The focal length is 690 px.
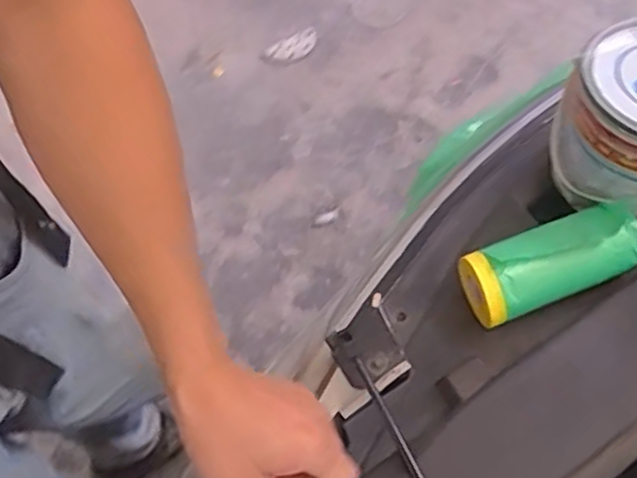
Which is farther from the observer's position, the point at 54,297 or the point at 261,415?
the point at 54,297

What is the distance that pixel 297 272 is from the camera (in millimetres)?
1418

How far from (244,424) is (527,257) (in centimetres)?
28.9

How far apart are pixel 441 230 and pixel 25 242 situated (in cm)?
38.7

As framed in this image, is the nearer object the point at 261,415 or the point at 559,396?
the point at 261,415

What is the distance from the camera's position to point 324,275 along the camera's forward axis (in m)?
1.40

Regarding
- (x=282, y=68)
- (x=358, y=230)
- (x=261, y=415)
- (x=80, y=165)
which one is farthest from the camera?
(x=282, y=68)

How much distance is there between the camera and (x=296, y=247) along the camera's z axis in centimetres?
144.4

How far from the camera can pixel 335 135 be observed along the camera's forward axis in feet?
4.96

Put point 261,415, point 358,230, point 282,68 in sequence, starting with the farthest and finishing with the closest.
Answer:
point 282,68 > point 358,230 > point 261,415

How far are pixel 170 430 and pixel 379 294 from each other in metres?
0.69

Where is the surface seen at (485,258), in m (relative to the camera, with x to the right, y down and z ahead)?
(0.148, 0.017, 0.598)

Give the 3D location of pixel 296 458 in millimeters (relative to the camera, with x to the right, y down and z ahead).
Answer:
(-12, 136, 448)

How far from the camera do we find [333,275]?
4.612 ft

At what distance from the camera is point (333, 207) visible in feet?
4.84

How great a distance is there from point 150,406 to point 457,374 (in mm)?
706

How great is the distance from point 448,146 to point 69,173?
67.4 centimetres

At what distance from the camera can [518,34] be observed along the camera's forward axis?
1.61 metres

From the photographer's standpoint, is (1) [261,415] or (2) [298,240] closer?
(1) [261,415]

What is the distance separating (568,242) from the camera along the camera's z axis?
1.931ft

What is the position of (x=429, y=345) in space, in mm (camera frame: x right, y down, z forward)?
(104, 98, 639)

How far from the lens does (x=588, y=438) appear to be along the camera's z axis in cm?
56.8

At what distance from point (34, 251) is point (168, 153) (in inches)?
10.87
